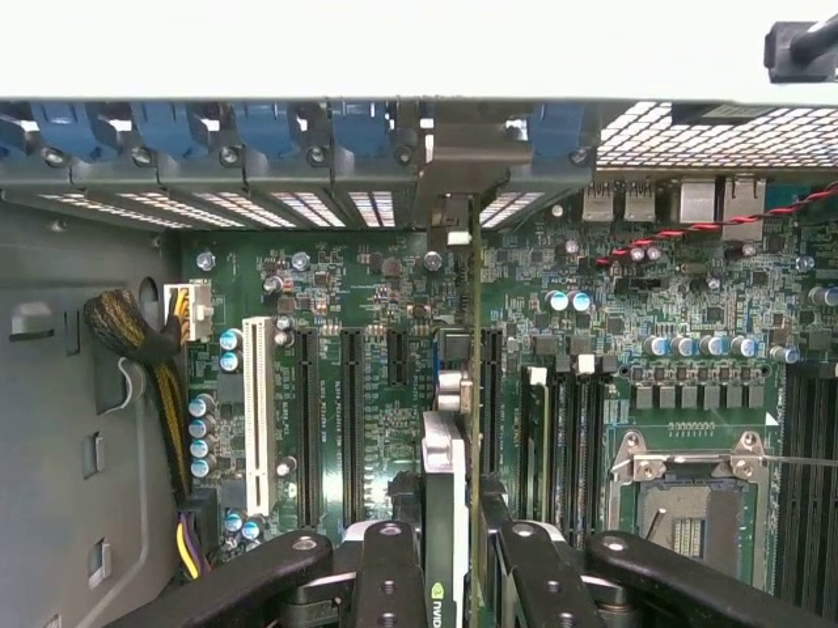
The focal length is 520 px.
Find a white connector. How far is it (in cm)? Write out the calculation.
Position in the image: (259, 414)
Opposite edges: (257, 317), (261, 514)
Size in the image = √((261 - 257)² + (514 - 317)²) = 197 px
Real size ≈ 8.6 cm
Depth = focal length · real size / size in the image = 520 · 8.6 / 197 = 22.7 cm
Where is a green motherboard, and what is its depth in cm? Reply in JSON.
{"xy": [368, 391], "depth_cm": 23.4}
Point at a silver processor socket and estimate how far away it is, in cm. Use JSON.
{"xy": [688, 504], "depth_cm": 23.9}
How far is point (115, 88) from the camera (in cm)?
7.8
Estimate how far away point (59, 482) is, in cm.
15.8
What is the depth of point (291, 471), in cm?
23.4
